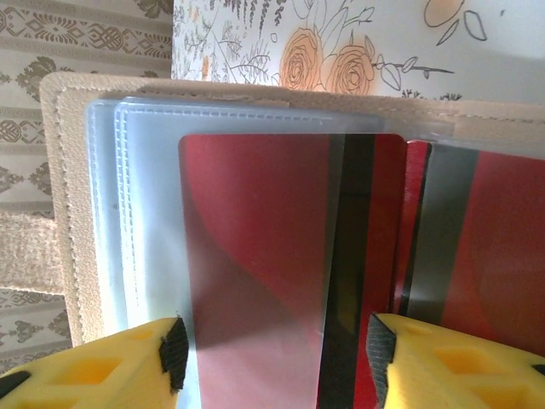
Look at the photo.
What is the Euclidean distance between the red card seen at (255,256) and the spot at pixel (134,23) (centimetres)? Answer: 51.9 cm
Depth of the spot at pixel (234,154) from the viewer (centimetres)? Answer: 7.6 cm
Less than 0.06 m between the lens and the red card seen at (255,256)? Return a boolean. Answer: false
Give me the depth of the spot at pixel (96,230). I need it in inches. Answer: 3.4 in
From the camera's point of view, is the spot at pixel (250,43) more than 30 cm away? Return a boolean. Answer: false
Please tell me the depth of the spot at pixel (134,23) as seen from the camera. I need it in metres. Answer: 0.476 m
